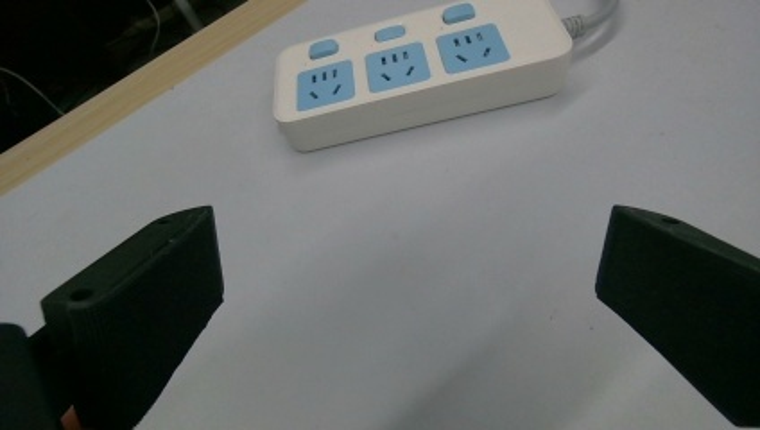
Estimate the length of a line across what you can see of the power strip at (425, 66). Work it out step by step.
Actual size ≈ 16.4 cm
Edge pixels: (275, 101), (566, 34)
Apparent size = √((566 - 275)² + (101 - 34)²) = 299 px
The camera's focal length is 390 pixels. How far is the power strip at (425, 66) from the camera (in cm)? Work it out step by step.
Depth = focal length · actual size / apparent size = 390 · 16.4 / 299 = 21.4 cm
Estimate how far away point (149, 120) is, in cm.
29.2
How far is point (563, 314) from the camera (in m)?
0.162
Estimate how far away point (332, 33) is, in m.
0.301
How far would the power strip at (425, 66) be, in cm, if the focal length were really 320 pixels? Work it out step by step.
Depth = focal length · actual size / apparent size = 320 · 16.4 / 299 = 17.6 cm
